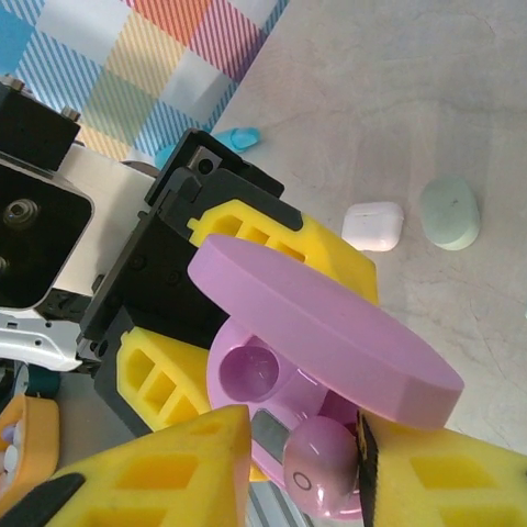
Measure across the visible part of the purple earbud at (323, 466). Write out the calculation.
True span ≈ 1.5 cm
Opposite edges: (283, 466), (357, 466)
Span in pixels = 357 − 283 = 74 px
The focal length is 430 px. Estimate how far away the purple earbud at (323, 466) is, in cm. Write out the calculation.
Depth = focal length × true span / span in pixels = 430 × 1.5 / 74 = 8.7 cm
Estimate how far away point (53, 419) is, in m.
0.745
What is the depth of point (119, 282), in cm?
14.8
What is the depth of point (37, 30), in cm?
54.3
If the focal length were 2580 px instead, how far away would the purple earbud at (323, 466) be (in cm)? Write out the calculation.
Depth = focal length × true span / span in pixels = 2580 × 1.5 / 74 = 52.3 cm
